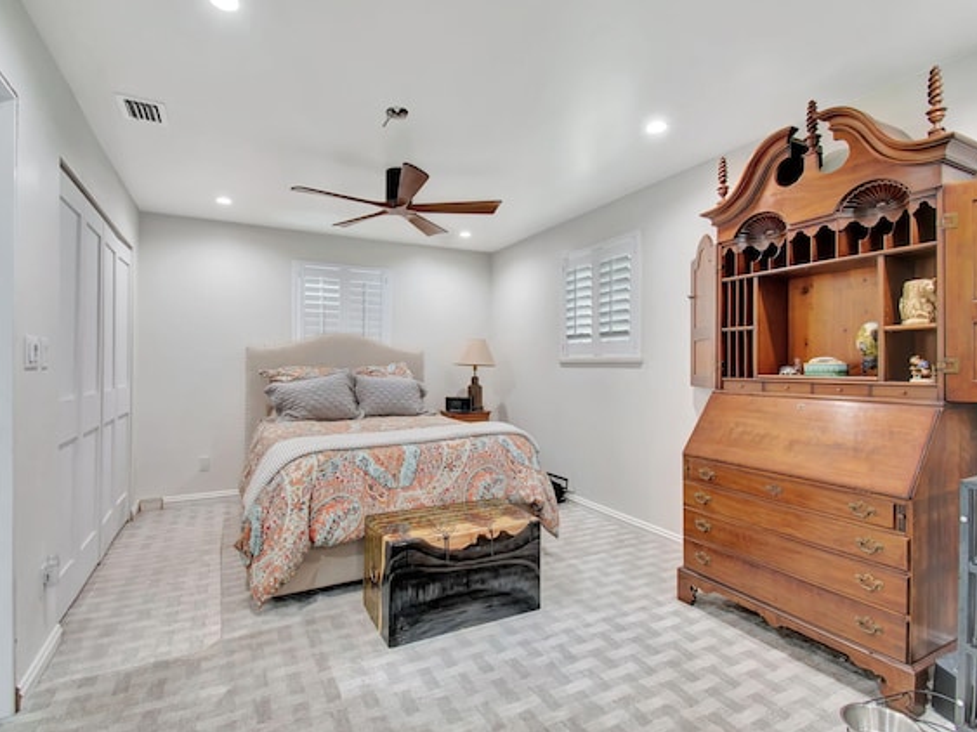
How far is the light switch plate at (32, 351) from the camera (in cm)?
189.4
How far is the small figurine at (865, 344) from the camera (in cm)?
227.1
